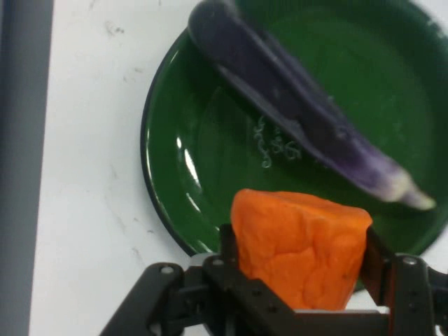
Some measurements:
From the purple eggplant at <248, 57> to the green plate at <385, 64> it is 0.101 meters.
